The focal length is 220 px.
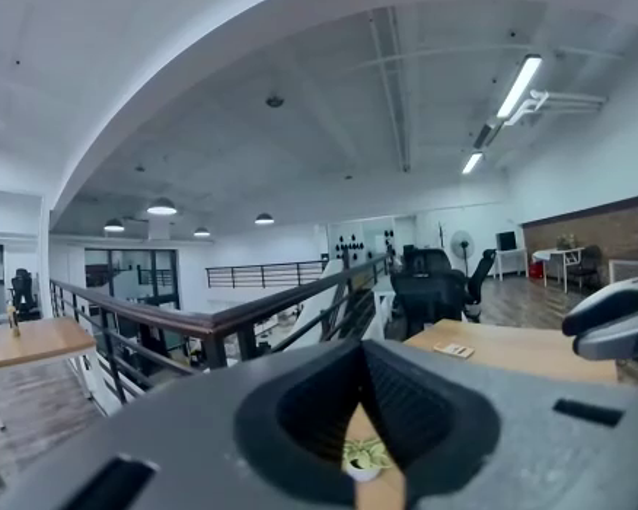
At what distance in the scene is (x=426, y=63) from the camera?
6.283 ft

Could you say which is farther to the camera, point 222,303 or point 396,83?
point 222,303

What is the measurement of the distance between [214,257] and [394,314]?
4915 mm

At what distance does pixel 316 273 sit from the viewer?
5316mm

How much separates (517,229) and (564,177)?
195.7cm

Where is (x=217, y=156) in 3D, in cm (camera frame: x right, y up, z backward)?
(-218.6, 199.2, -427.8)

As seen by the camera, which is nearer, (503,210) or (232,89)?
(232,89)

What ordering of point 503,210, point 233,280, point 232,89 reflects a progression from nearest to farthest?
point 232,89, point 503,210, point 233,280

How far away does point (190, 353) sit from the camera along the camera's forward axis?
7.801 metres

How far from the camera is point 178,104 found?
257.4 centimetres

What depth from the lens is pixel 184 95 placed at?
7.973ft

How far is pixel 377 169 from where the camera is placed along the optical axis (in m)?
5.029

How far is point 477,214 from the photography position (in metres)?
4.268

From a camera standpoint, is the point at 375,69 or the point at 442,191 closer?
the point at 375,69

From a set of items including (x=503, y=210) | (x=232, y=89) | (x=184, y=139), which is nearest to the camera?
(x=232, y=89)

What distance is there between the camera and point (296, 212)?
5.419 metres

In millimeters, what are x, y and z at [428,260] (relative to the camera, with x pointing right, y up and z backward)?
(682, -43, -1265)

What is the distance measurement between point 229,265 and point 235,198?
1886 mm

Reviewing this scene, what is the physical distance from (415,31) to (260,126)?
2767 mm

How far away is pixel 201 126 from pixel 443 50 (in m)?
3.628

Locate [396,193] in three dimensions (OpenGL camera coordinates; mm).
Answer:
(1809, 1455, -4793)

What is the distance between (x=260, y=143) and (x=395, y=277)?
12.336ft

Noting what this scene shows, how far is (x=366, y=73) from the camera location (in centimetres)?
226.1
